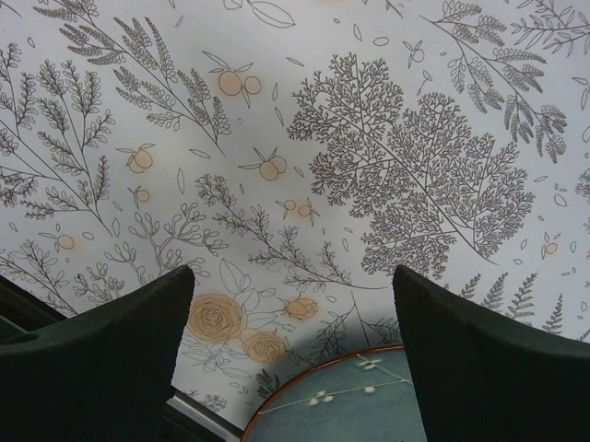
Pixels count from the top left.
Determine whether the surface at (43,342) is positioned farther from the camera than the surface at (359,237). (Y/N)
N

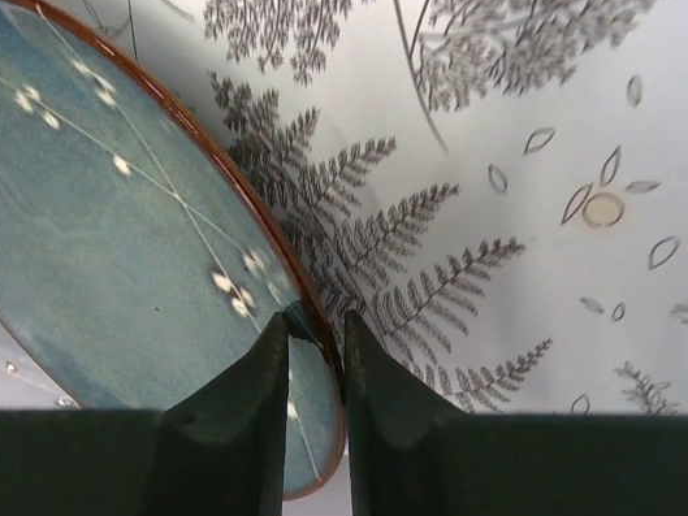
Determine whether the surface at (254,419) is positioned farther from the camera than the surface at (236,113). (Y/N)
N

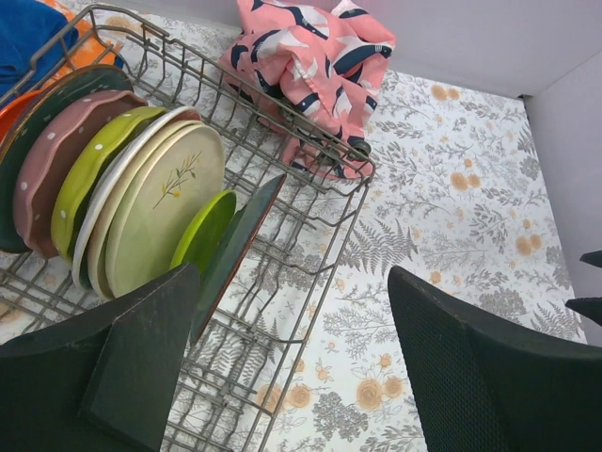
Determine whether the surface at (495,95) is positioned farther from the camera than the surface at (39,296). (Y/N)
Y

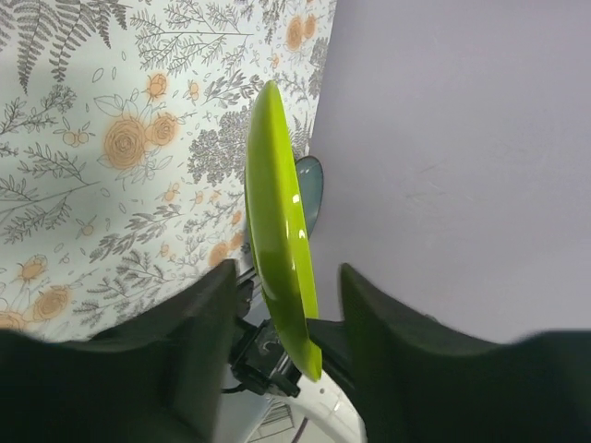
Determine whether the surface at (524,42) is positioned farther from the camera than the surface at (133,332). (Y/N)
Y

